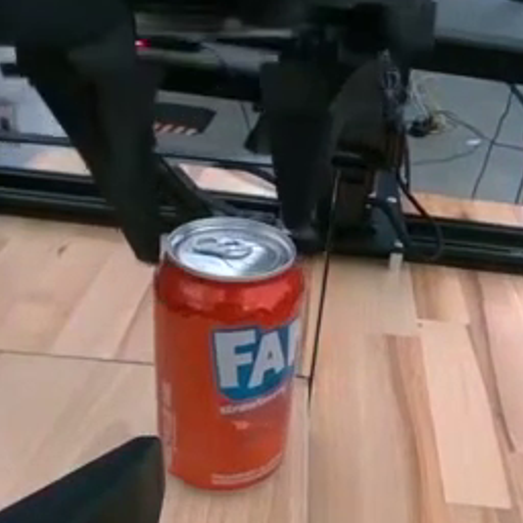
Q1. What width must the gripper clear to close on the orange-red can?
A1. approximately 2.5 inches

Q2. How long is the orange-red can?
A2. approximately 5.0 inches

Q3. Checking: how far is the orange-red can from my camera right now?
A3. approximately 10.5 inches

